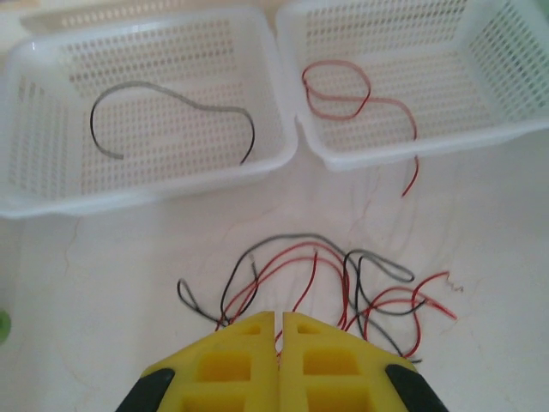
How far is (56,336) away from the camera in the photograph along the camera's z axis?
0.406 metres

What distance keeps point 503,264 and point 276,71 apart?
37.9 cm

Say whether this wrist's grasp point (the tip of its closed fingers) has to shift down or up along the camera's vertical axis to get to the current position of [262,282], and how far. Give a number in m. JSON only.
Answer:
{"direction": "down", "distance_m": 0.062}

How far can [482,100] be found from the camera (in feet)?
1.687

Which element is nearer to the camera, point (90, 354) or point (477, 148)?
point (90, 354)

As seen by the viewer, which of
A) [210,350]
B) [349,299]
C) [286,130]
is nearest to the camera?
[210,350]

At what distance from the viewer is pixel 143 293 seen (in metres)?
0.423

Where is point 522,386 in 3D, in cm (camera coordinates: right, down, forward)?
(27.7, 20.3, 37.5)

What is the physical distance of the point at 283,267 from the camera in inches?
16.98

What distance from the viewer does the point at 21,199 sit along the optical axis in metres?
0.376

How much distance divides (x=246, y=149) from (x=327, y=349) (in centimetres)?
43.7

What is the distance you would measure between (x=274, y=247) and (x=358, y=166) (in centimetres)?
16.4

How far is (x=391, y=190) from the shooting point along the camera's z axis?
46.8 cm

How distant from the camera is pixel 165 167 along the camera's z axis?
483 mm

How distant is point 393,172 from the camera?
0.478 metres

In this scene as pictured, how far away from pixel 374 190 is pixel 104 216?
0.375 m

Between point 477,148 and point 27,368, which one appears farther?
point 477,148

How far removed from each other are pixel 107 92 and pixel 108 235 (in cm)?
23.2

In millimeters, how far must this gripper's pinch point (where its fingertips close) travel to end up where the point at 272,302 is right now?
333

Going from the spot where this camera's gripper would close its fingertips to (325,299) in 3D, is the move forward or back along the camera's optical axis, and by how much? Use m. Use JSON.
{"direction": "forward", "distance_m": 0.321}

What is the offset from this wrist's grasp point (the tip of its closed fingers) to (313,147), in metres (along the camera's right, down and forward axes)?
(0.041, -0.100, 0.284)

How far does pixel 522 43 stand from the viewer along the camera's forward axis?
1.505 ft

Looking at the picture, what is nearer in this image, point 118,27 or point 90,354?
point 90,354

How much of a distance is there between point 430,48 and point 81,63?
54.3 cm

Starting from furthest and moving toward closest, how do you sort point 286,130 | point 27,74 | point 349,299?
point 27,74, point 349,299, point 286,130

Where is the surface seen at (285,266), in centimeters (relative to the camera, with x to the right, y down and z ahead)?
(1.3, 7.8, 43.2)

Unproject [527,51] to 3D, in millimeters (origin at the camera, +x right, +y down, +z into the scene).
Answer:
(343, -209, 455)
